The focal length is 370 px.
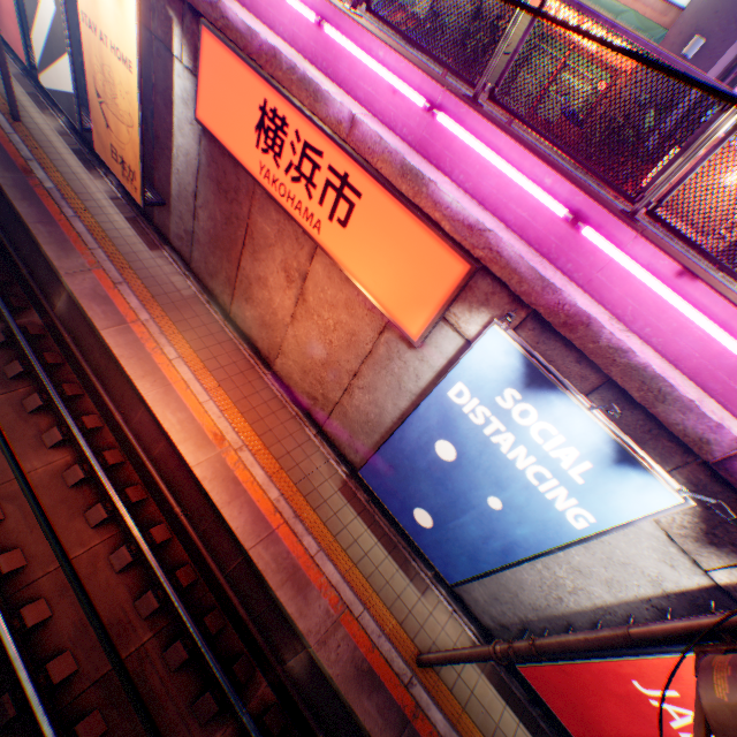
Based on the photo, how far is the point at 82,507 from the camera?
737cm

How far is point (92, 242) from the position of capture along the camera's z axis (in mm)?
9953

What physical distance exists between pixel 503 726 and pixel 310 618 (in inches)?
164

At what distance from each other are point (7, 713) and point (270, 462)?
513 cm

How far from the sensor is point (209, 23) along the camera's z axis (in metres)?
6.55

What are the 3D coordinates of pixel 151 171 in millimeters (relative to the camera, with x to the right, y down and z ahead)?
(-5886, -5355, 9992)

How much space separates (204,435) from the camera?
7.97 metres

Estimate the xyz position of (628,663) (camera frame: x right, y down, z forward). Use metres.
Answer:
(3.41, 3.88, 4.84)

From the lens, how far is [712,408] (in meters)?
3.85

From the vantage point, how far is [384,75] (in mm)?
4992

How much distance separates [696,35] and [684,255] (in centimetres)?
588

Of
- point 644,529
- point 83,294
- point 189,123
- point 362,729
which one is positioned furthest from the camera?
point 83,294

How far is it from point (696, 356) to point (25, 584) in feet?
34.7

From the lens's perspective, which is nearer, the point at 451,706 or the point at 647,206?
the point at 647,206

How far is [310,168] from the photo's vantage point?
609 cm

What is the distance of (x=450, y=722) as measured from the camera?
6586 mm

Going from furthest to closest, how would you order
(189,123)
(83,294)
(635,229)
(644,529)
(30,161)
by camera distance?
(30,161), (83,294), (189,123), (644,529), (635,229)

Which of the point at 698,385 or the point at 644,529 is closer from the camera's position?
the point at 698,385

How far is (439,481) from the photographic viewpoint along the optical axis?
19.5ft

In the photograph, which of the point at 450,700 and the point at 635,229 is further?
the point at 450,700

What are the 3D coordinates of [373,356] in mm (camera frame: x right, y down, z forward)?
(97, -226, 6891)

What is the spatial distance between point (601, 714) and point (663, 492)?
417cm

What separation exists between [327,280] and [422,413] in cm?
315
